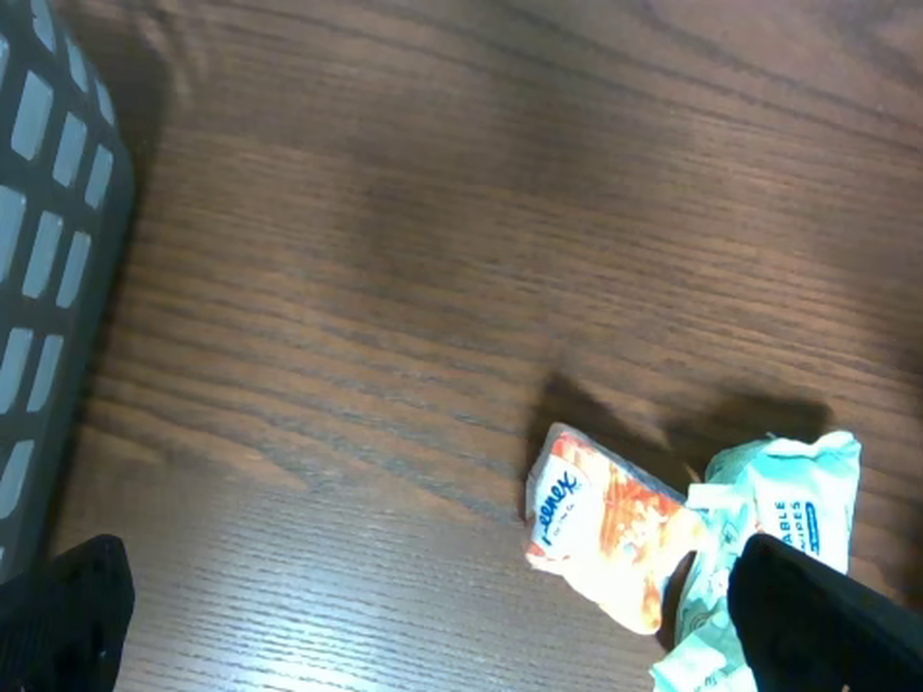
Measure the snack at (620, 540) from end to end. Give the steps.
Actual span ≈ 5.7 cm
Endpoints: (528, 484), (671, 571)
Span in the image = √((671 − 528)² + (571 − 484)²) = 167 px
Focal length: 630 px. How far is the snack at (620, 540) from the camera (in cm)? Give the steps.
Depth = focal length × actual span ÷ span in the image = 630 × 5.7 ÷ 167 = 21.5 cm
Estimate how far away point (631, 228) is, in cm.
26.9
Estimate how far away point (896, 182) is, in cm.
27.3
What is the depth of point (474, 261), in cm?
26.6
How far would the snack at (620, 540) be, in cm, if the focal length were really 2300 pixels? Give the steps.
Depth = focal length × actual span ÷ span in the image = 2300 × 5.7 ÷ 167 = 78.5 cm
